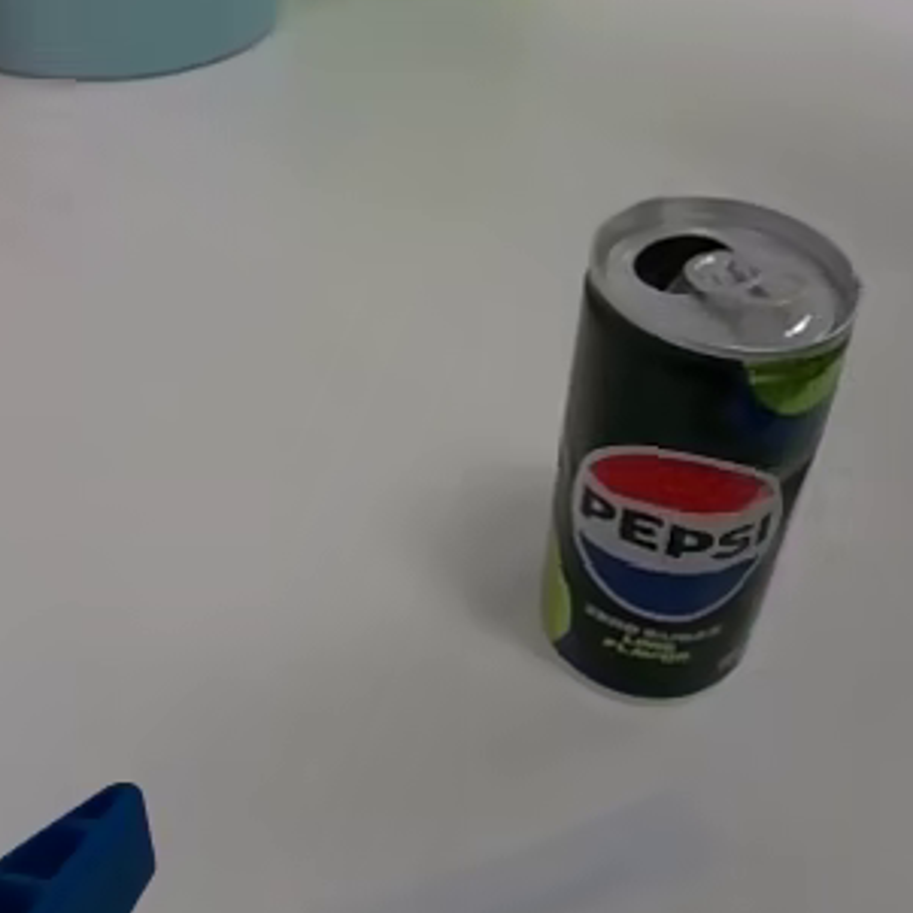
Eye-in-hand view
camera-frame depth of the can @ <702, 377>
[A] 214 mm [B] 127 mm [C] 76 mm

[A] 214 mm

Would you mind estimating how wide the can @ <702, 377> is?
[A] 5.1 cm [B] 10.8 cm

[A] 5.1 cm

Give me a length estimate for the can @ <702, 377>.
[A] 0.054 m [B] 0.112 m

[B] 0.112 m

